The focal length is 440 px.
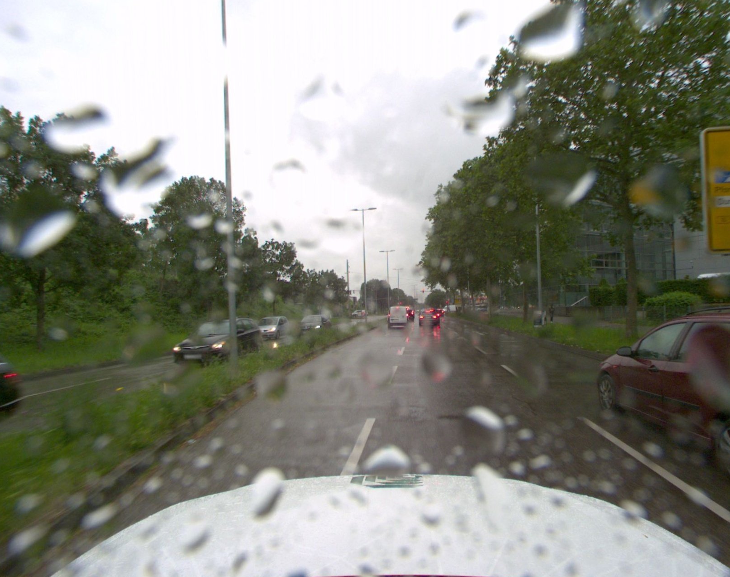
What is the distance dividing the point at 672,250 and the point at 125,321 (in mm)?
31159

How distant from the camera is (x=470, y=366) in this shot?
1142cm

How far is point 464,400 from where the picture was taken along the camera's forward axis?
7250 mm

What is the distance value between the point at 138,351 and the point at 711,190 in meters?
21.0

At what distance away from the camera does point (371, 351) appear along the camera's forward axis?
652 inches

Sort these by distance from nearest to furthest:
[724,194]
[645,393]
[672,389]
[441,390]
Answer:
[672,389], [645,393], [441,390], [724,194]

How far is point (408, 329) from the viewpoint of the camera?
35631mm

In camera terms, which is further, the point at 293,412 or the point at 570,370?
the point at 570,370

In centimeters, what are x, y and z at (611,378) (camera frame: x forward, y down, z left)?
(593, 123, -343)

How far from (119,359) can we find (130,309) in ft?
54.6

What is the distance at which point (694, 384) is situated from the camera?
4121mm

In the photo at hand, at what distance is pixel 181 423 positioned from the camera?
221 inches

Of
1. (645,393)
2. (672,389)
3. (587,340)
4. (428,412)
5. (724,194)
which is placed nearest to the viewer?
(672,389)

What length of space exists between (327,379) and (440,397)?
3401mm

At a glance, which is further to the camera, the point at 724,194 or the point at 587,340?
the point at 587,340

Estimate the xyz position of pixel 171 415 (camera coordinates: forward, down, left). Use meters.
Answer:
(5.43, 1.55, 2.37)

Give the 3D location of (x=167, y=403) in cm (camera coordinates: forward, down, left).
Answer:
(544, 140, 241)

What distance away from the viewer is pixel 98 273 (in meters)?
21.5

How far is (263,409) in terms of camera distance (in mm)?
7060

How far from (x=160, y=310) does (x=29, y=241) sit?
20859 millimetres

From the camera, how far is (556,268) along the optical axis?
26270mm

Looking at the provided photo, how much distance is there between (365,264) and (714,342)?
113 ft

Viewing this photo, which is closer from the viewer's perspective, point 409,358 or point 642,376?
point 642,376
